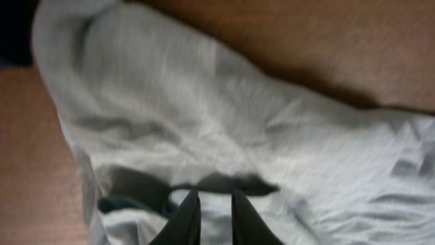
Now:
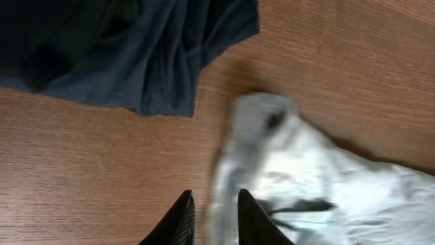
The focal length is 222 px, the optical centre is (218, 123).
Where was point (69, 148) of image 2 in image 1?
out of view
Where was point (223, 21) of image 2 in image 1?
out of view
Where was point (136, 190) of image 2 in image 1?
[40, 175]
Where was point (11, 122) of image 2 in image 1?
out of view
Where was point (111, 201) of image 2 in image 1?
[20, 188]
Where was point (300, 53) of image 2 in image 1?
out of view
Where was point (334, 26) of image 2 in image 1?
out of view
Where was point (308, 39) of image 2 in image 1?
out of view
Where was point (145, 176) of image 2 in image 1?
[41, 157]
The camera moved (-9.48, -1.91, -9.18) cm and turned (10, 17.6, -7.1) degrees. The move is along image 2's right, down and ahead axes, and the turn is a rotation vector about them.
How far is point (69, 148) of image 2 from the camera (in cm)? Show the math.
Same point in image 1: out of view, so can't triangulate
Depth ≈ 16.6 cm
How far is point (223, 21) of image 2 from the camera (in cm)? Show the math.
Same point in image 1: out of view, so can't triangulate
Depth ≈ 13.1 cm
